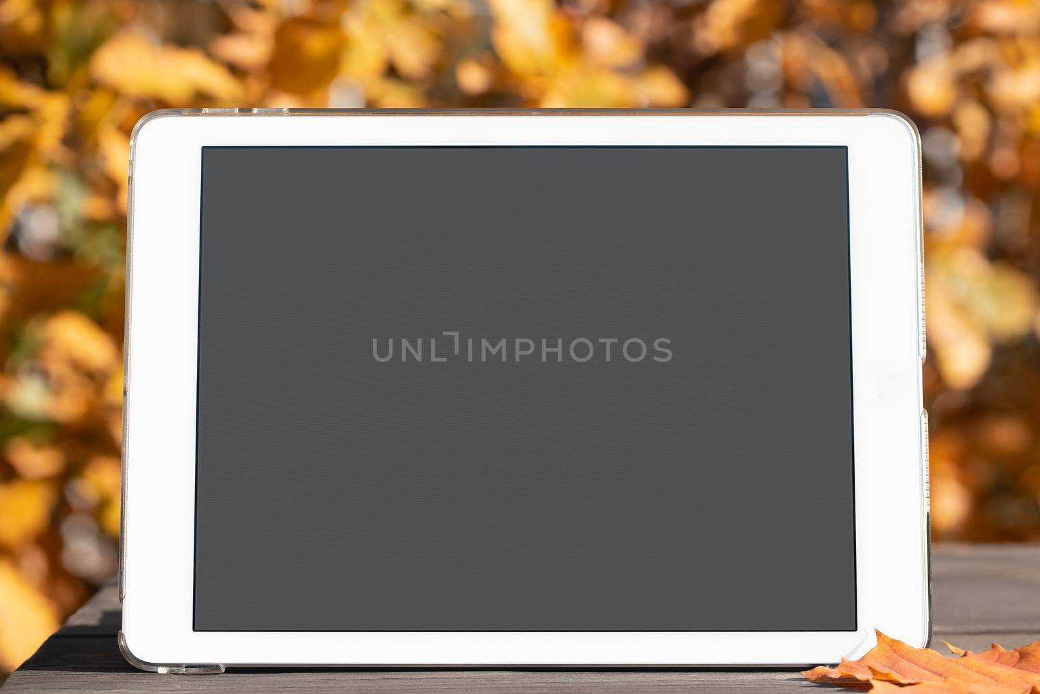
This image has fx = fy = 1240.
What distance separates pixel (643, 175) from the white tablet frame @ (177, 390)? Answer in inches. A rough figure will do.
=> 6 inches
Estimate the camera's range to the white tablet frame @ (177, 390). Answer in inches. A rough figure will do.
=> 15 inches
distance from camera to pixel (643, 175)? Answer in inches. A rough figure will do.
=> 15 inches
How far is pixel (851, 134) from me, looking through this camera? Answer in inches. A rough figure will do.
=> 15 inches
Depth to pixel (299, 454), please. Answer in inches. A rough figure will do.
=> 15 inches
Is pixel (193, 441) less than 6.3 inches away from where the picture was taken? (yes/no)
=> No
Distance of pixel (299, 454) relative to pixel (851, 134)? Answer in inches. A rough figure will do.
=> 8 inches
